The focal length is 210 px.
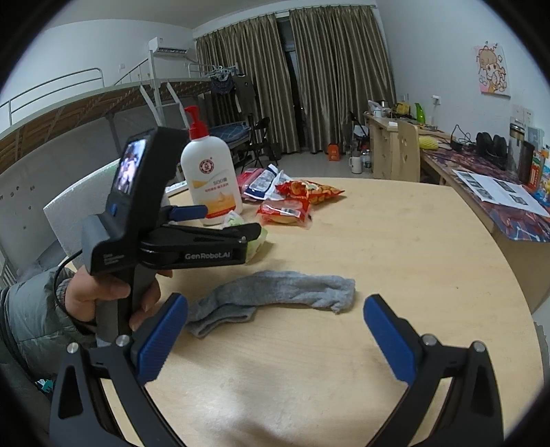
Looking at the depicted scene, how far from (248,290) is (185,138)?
13.9cm

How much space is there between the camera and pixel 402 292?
18.2 cm

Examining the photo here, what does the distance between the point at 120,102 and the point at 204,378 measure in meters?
2.557

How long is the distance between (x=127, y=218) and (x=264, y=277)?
0.405ft

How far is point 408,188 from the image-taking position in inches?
14.22

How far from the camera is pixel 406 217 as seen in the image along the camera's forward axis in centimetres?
28.5

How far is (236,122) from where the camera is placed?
10.682 ft

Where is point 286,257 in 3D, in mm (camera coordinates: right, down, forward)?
(13, 28, 256)

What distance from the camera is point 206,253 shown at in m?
0.151

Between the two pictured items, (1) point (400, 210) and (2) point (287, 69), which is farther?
(2) point (287, 69)

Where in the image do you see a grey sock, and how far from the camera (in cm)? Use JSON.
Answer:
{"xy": [275, 295], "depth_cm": 18.7}

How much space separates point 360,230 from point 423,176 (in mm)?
616

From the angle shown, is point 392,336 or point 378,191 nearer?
point 392,336

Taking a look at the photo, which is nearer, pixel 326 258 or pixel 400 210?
pixel 326 258

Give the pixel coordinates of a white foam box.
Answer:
(86, 203)

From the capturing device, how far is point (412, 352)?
60 millimetres

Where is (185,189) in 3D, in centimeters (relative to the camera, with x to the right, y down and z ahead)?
(-24.5, -12.0, 53.1)

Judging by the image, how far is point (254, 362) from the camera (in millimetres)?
151

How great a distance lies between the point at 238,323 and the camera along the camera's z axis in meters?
0.187
